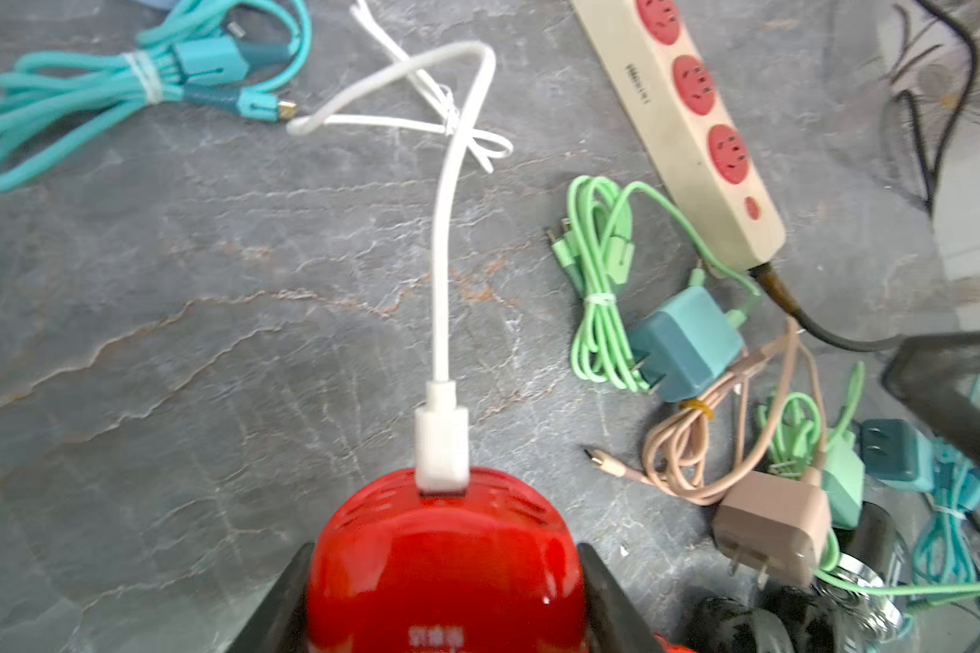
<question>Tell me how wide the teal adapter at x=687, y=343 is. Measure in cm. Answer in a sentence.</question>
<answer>The physical width of the teal adapter at x=687, y=343 comes out to 4.9 centimetres.</answer>
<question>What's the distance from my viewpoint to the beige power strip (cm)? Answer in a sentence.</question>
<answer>Looking through the camera, the beige power strip is about 23.1 centimetres away.</answer>
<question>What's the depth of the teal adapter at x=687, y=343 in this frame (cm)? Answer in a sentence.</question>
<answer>Seen from the camera, the teal adapter at x=687, y=343 lies at a depth of 18.7 centimetres.</answer>
